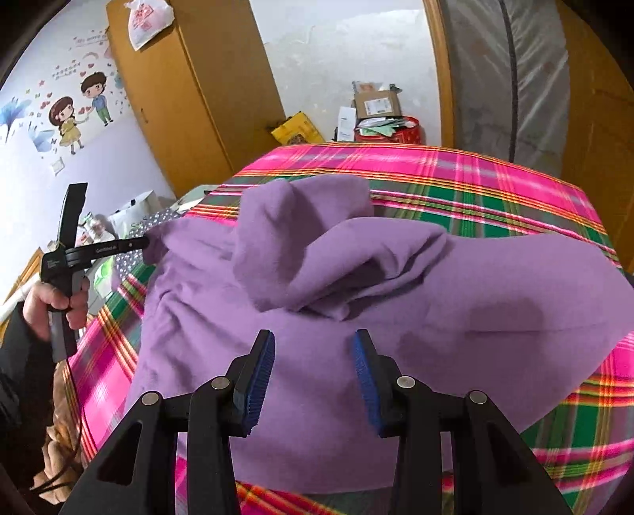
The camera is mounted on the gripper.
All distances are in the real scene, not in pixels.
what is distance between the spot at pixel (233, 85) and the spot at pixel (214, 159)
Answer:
43.2 centimetres.
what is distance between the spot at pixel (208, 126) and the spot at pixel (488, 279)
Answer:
125.2 centimetres.
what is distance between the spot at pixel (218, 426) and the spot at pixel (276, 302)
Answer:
12.5 centimetres.
